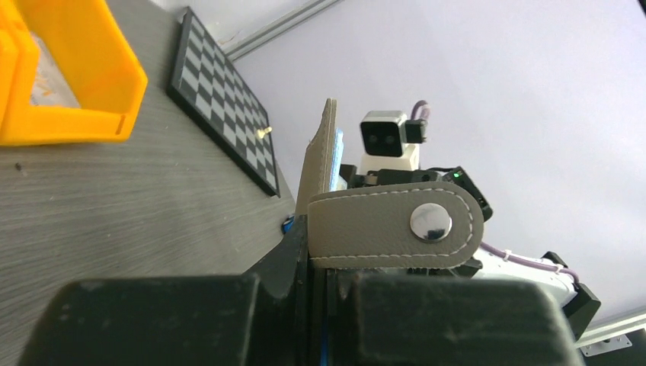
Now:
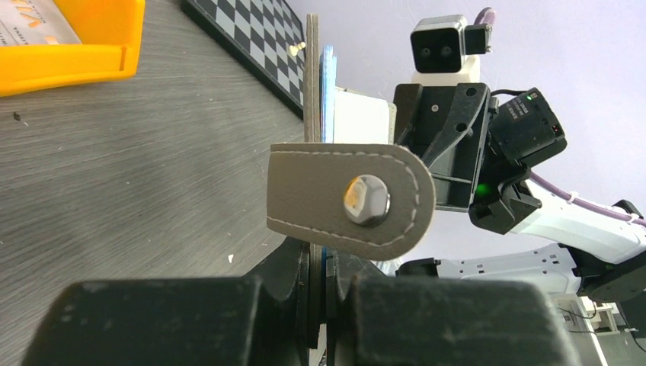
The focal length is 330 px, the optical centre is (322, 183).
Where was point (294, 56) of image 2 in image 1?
[261, 139]
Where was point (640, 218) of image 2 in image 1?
[565, 267]
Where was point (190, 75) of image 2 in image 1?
[170, 147]
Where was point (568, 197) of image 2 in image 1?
[504, 255]
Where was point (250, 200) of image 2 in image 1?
[220, 263]
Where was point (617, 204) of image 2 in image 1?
[545, 256]
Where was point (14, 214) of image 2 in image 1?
[1, 254]
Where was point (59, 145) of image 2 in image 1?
[51, 195]
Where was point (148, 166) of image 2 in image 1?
[128, 222]
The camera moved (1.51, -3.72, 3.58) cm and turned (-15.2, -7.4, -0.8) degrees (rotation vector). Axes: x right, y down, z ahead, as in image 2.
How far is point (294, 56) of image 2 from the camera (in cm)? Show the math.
In image 1: (261, 139)
Lens distortion: small
With the camera's turn undone = (261, 139) rotated by (15.2, 7.4, 0.8) degrees = (303, 45)
Shift in y = 45 - 56 = -11 px
Pixels from centre = 45 - 183 = -138 px
Depth = (focal length * move down - pixels from centre * move ahead) / shift = (330 * (-3.72) - (-138) * 3.58) / (-11) = (-1227.6 - (-494.04)) / (-11) = -733.56 / (-11) = 66.7 cm
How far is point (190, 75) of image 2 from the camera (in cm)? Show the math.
In image 1: (170, 147)
Lens distortion: small
With the camera's turn undone = (170, 147) rotated by (15.2, 7.4, 0.8) degrees = (212, 56)
Shift in x = 212 - 190 = 22 px
Pixels from centre = 212 - 322 = -110 px
Depth = (focal length * move right - pixels from centre * move ahead) / shift = (330 * 1.51 - (-110) * 3.58) / 22 = (498.3 - (-393.8)) / 22 = 892.1 / 22 = 40.6 cm
